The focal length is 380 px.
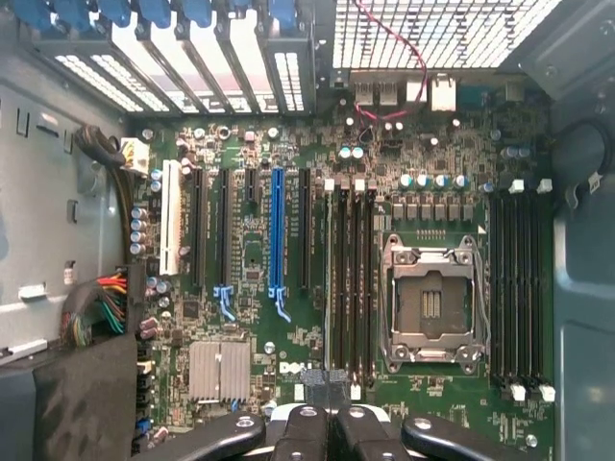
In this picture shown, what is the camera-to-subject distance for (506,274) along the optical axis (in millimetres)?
279

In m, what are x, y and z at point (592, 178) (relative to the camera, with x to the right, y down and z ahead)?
(0.186, -0.037, 0.244)

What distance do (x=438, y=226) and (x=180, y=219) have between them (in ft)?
0.65

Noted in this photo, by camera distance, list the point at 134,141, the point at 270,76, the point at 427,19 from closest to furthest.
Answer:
the point at 427,19 → the point at 270,76 → the point at 134,141

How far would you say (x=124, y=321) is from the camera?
0.881ft

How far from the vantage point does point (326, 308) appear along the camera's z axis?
0.28 metres

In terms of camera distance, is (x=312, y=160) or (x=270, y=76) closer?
(x=270, y=76)

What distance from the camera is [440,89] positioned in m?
0.26

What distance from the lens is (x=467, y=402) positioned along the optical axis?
0.916 feet

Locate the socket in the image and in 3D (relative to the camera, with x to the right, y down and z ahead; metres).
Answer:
[430, 305], at (0.092, 0.053, 0.282)

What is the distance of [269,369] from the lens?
0.29 m

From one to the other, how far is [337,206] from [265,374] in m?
0.14

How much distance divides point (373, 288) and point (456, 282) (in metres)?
0.06

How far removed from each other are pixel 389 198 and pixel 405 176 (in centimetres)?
2.0

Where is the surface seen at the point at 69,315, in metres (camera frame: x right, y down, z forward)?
(-0.141, 0.048, 0.223)

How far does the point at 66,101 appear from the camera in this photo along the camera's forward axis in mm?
229

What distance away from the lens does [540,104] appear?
288 mm

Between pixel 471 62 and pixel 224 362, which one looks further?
pixel 224 362
